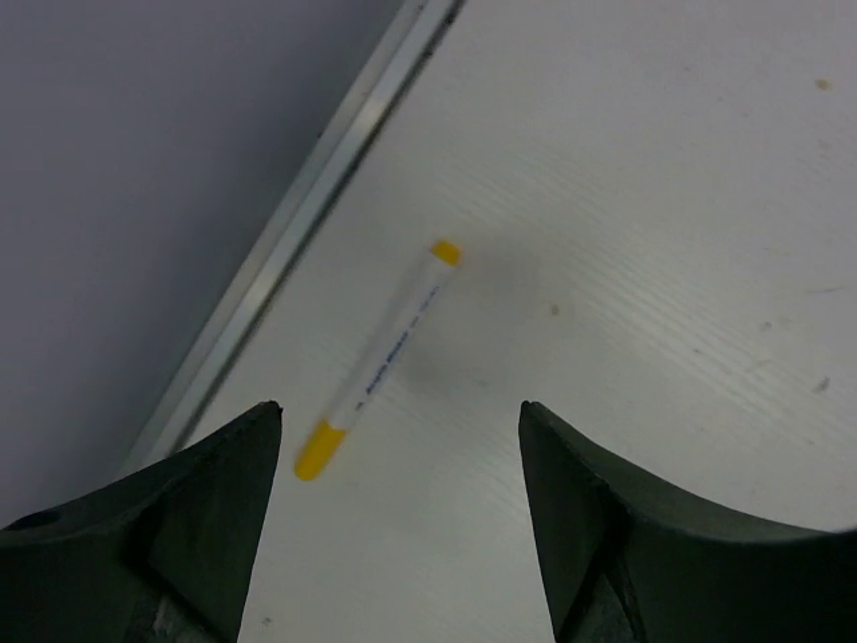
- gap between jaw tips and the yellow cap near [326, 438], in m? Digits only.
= 0.100
